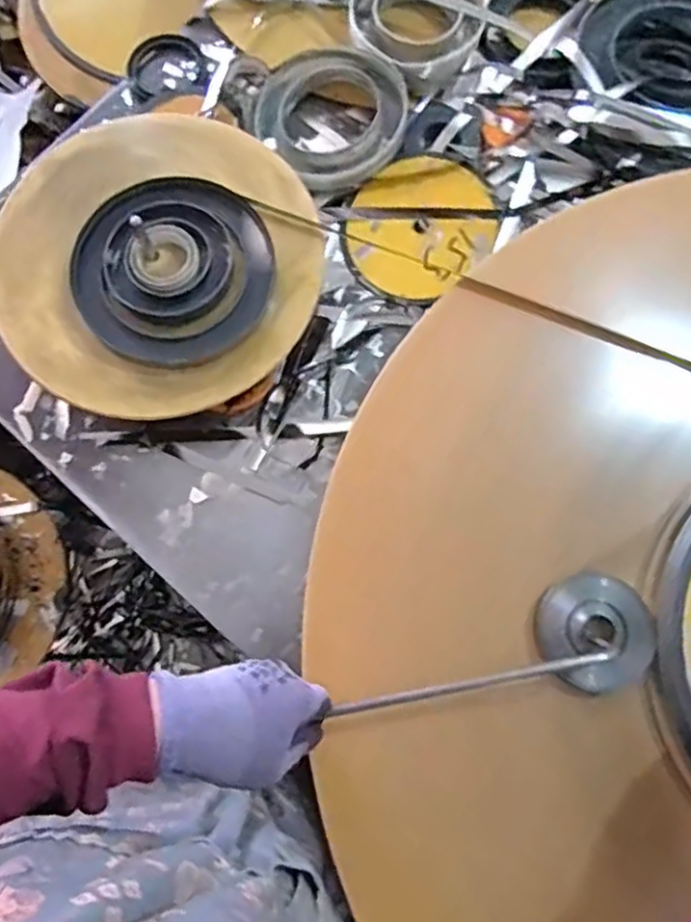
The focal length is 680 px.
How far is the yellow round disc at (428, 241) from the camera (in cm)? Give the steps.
Edge pixels: (358, 280), (476, 174)
True span ~ 15.0 cm
Span in pixels = sqrt((476 - 358)**2 + (280 - 174)**2) = 159 px
Depth = focal length * true span / span in pixels = 680 * 15.0 / 159 = 64.2 cm
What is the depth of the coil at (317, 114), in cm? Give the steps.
Edge pixels: (292, 169), (395, 66)
True span ~ 14.1 cm
Span in pixels = sqrt((395 - 292)**2 + (169 - 66)**2) = 146 px
Depth = focal length * true span / span in pixels = 680 * 14.1 / 146 = 65.7 cm
